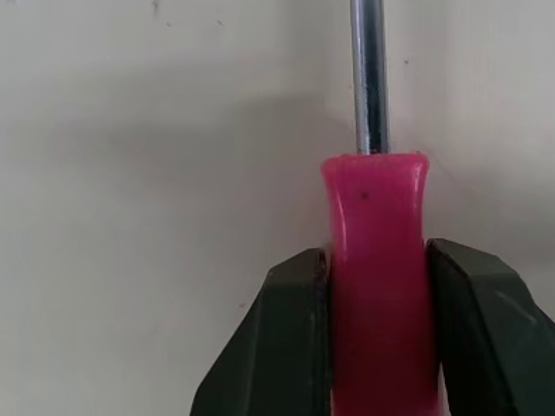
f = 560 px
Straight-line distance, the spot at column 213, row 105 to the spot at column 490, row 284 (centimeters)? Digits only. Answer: 6.2
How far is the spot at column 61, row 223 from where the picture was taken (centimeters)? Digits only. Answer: 10.9
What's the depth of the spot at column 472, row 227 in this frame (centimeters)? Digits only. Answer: 10.8
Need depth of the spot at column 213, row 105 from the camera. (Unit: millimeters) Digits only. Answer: 108
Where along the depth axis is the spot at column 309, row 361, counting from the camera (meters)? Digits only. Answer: 0.065
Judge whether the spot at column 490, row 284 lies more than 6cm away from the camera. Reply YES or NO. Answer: YES
